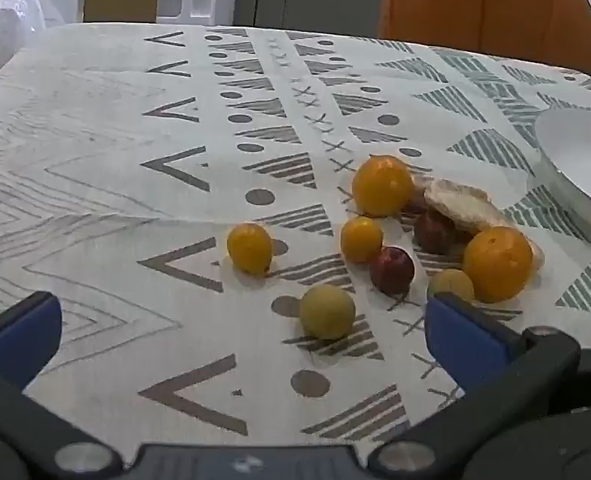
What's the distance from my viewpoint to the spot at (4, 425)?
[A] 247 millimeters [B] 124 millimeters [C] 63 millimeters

C

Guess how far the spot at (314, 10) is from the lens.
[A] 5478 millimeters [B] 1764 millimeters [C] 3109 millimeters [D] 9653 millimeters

B

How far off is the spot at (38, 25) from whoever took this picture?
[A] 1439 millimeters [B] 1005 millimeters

A

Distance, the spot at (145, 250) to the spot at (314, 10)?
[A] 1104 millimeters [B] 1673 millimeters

B

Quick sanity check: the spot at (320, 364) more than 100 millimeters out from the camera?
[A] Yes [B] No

A

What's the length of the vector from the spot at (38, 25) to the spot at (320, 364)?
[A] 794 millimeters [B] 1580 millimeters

B

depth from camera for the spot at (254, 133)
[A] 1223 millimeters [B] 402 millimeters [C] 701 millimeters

B

